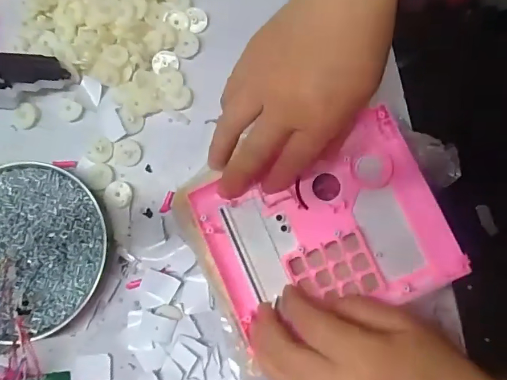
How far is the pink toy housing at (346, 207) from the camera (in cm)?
30.4
